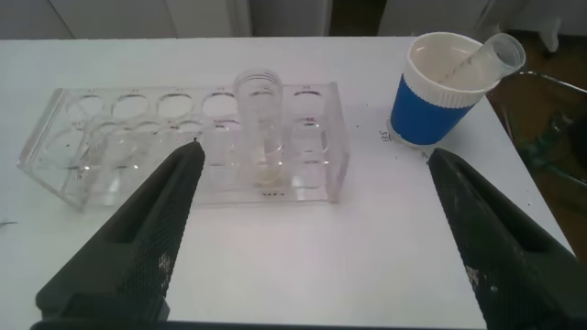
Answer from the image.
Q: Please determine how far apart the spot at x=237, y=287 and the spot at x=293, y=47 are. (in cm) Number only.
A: 29.9
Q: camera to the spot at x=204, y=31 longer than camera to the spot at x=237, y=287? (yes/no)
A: yes
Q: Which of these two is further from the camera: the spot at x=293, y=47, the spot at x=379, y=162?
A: spot at x=293, y=47
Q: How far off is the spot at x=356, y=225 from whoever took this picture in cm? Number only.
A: 26.2
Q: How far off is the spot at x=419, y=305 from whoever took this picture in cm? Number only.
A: 22.8
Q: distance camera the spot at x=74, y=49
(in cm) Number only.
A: 37.4
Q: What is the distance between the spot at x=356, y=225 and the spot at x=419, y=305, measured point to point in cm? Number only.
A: 7.8
